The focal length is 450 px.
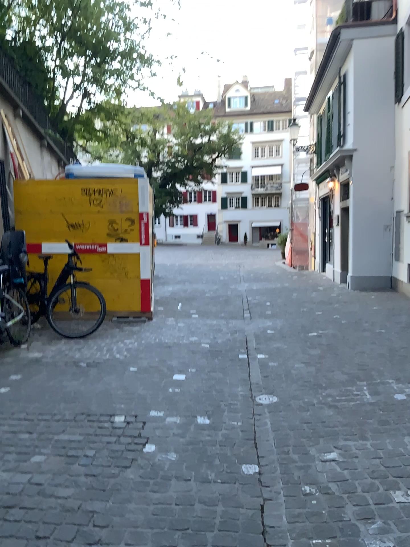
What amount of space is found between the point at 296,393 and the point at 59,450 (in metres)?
1.80

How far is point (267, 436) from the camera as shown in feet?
9.31

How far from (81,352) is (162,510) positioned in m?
2.78

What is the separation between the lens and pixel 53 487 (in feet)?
7.43

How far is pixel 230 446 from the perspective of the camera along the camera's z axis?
2.71 meters

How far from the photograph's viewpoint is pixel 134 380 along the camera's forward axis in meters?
3.85

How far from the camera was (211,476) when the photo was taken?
2.39 meters

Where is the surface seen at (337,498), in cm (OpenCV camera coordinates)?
(64, 110, 216)

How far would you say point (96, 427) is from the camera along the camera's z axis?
2.95 m

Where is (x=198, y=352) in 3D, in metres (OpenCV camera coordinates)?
(-0.06, 0.88, 4.69)

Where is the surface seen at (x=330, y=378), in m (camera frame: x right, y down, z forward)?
(1.06, 0.93, 3.81)

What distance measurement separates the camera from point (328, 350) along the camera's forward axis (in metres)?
4.59

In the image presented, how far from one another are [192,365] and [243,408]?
1076 millimetres

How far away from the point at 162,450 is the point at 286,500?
2.60ft

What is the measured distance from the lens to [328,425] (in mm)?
2934

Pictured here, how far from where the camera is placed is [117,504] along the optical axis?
215cm
